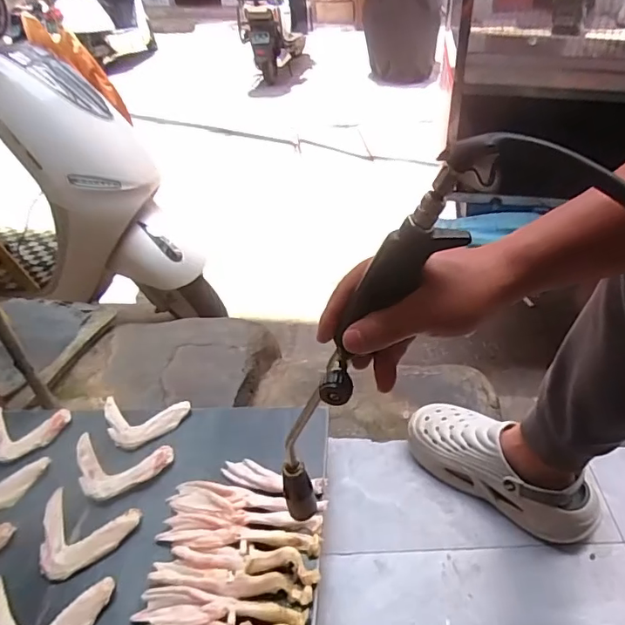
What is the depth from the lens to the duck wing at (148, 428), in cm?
73.2
